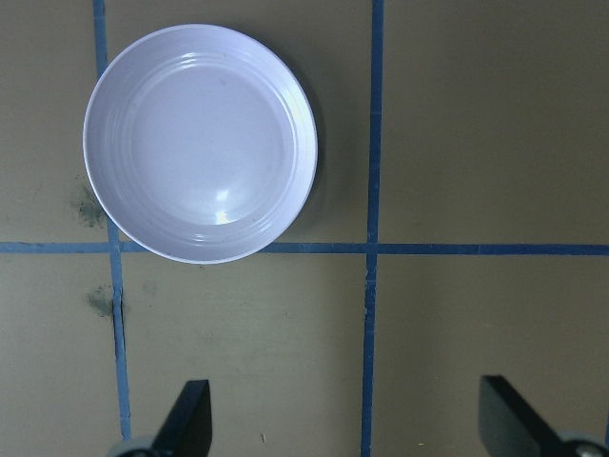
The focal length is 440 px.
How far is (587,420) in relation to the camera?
1.414 feet

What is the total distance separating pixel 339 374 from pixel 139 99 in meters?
0.314

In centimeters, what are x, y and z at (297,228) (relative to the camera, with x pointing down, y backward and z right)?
(0.2, -40.8, -1.2)

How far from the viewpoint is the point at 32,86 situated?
1.291ft

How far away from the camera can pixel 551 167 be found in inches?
15.54

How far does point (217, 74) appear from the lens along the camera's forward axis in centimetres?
38.3

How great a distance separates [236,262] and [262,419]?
16.2cm

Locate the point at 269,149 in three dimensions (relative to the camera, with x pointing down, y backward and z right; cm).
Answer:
(-6.9, -39.4, -3.6)

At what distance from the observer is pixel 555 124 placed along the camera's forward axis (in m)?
0.389

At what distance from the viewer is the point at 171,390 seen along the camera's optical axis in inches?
17.15

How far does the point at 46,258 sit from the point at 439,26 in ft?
1.369

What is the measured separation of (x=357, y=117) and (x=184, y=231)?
187 mm

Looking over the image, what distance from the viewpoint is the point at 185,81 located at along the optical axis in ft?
1.259

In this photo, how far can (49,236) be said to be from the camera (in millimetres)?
414

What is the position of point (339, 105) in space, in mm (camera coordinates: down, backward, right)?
(-107, -390, 26)

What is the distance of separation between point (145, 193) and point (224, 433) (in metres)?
0.250

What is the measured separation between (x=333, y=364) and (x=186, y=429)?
1.069ft

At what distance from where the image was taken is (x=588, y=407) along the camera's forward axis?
16.88 inches
